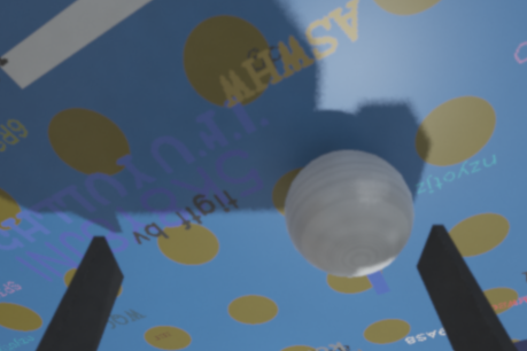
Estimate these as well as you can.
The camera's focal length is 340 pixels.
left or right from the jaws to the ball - Right
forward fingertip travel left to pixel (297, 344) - 0.016m
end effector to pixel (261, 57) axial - 0.020m
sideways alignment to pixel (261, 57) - Left by 0.002m
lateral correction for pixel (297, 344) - Right by 0.016m
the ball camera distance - 0.091m
